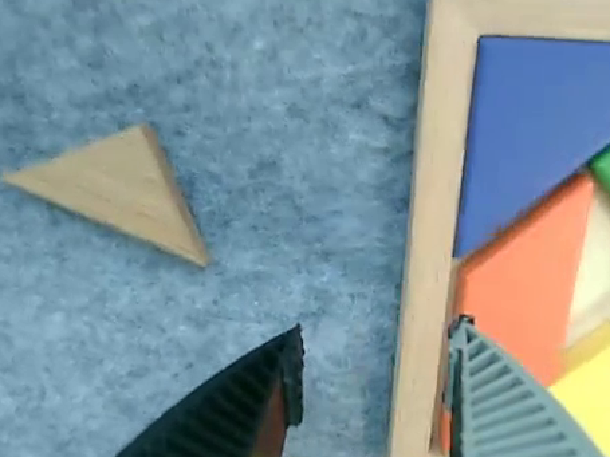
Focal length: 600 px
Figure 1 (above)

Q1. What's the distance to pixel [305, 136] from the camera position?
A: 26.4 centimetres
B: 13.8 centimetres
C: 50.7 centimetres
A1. B: 13.8 centimetres

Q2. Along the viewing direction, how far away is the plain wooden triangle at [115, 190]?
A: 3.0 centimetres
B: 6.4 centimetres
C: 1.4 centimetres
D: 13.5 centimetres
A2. D: 13.5 centimetres

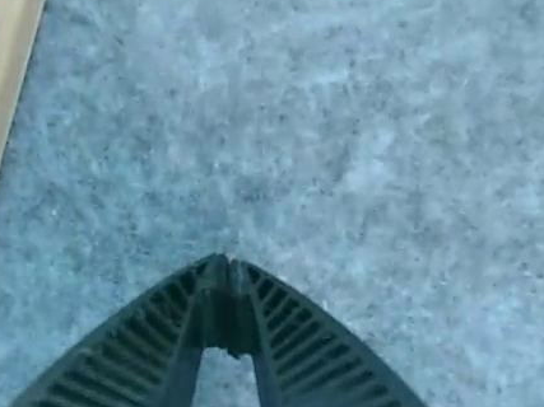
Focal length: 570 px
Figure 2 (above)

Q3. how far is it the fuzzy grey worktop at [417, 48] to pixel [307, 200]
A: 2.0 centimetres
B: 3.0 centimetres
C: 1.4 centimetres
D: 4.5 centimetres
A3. D: 4.5 centimetres

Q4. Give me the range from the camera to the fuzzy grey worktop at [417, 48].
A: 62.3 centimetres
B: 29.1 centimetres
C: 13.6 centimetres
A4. C: 13.6 centimetres

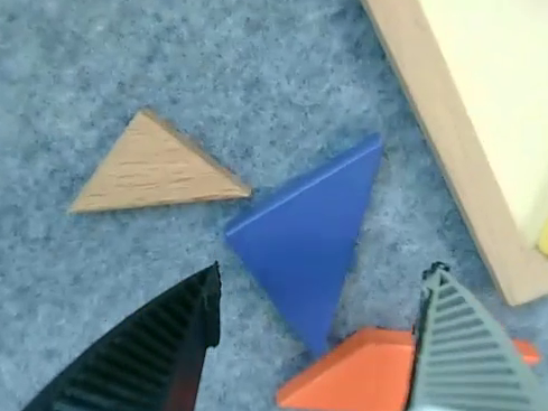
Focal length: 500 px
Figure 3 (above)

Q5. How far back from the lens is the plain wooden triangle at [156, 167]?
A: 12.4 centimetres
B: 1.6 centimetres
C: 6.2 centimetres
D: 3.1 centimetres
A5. A: 12.4 centimetres

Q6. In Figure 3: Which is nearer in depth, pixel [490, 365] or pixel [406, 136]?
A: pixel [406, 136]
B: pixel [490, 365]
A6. B: pixel [490, 365]

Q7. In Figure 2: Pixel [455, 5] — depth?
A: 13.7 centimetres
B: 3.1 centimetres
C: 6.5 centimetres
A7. A: 13.7 centimetres

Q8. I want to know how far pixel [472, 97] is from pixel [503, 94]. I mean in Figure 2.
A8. 0.7 centimetres

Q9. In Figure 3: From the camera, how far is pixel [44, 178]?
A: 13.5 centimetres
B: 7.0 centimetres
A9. A: 13.5 centimetres

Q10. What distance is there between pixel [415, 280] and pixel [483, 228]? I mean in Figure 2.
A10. 2.0 centimetres

